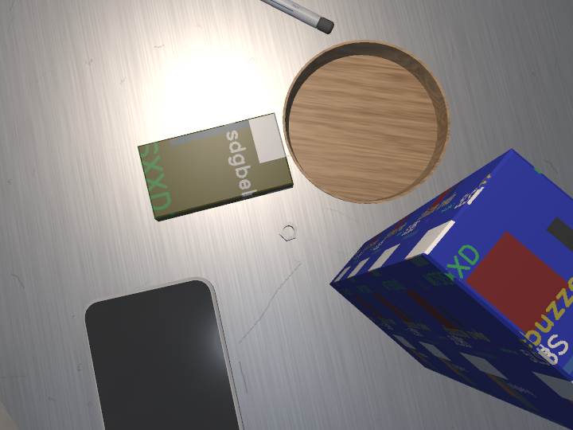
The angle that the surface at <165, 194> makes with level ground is 0°.
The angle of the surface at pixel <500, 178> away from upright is 90°.
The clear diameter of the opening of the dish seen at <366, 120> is 9 centimeters.
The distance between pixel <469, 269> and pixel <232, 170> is 24 centimeters.
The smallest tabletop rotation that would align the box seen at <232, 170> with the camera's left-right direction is 15°.
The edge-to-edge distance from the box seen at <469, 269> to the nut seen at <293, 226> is 3 centimeters.
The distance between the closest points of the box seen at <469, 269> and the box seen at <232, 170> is 5 centimeters.
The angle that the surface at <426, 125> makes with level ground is 0°.
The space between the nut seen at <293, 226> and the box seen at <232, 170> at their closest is 2 centimeters.
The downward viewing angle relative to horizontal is 82°.
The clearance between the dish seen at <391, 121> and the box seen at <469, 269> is 2 centimeters.
